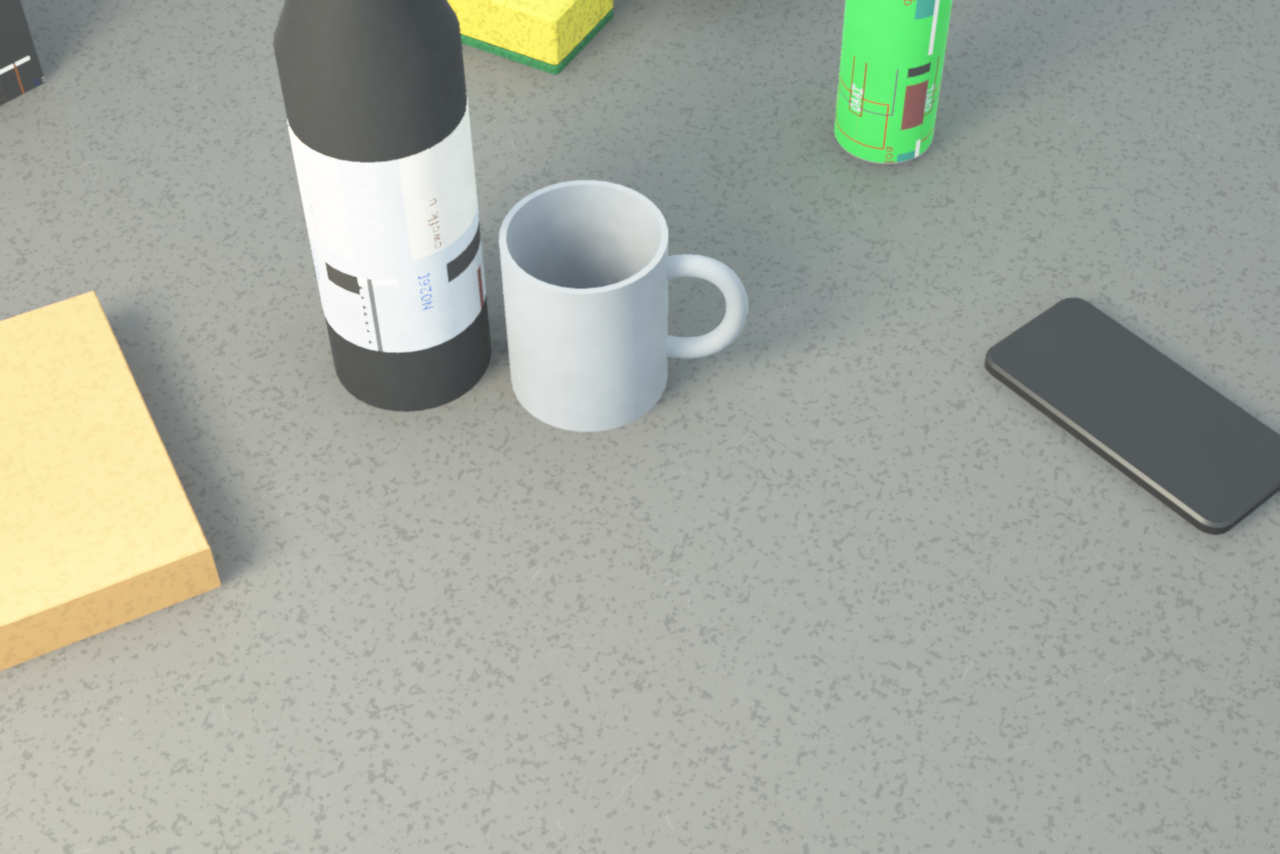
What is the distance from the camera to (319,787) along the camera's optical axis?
71.8 cm

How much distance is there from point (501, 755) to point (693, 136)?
0.398 m

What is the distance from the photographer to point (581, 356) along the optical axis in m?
0.807

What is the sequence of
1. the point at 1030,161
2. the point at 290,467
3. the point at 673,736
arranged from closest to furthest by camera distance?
1. the point at 673,736
2. the point at 290,467
3. the point at 1030,161

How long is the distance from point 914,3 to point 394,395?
12.50 inches

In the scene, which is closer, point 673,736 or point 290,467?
point 673,736

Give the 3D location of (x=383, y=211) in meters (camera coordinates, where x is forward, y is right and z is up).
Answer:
(0.761, -0.107, 0.090)

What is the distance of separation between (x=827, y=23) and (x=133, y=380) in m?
0.461

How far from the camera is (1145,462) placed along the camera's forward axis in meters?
0.817

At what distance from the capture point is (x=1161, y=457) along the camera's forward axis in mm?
819

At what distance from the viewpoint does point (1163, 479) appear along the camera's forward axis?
811 millimetres

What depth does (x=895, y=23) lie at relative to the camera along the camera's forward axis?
898 millimetres

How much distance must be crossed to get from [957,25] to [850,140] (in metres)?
0.141

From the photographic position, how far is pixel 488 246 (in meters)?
0.930

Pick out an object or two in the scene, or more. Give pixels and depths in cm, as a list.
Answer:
- phone (1142, 413): 83.7 cm

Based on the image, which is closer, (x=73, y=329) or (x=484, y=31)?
(x=73, y=329)

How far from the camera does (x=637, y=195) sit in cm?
82.1

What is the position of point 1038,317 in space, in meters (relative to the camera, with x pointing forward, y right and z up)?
(0.880, 0.193, 0.053)
